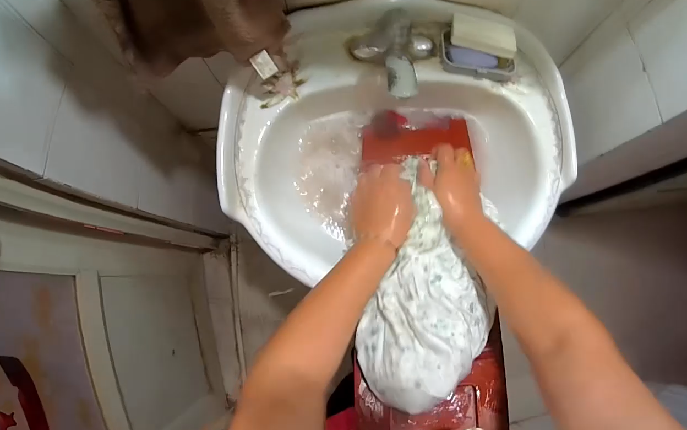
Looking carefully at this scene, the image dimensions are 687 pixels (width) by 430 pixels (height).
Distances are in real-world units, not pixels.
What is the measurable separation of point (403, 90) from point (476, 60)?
0.517 ft

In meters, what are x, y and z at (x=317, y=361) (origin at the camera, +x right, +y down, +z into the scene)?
(-0.028, 0.138, 0.300)

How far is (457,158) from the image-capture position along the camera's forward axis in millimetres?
449

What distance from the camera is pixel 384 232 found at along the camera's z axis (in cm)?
41.2

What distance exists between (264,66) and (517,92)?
412mm

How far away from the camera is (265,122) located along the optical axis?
0.512 m

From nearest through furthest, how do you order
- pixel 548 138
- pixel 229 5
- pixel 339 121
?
1. pixel 229 5
2. pixel 548 138
3. pixel 339 121

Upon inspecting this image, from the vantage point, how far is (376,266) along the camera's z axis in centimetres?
39.6

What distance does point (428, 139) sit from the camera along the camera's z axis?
56.1 cm

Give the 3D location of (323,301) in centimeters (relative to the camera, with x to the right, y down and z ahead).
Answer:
(-2.2, 8.9, 34.2)

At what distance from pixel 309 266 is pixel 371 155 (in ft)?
0.681

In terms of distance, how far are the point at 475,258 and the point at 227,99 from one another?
41.3 cm

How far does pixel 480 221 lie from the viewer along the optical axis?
390 millimetres

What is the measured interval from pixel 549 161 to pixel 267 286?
1.081 m

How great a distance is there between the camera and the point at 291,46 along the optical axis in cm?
52.0

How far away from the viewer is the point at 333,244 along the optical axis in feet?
1.730

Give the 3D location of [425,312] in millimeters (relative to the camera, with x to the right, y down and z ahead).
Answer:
(91, 112, 368)

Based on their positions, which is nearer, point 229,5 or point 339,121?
point 229,5

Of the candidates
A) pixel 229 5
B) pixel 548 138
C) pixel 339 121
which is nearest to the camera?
pixel 229 5

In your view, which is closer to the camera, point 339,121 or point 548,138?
point 548,138

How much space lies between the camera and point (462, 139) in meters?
0.556

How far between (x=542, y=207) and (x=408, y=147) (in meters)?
0.245
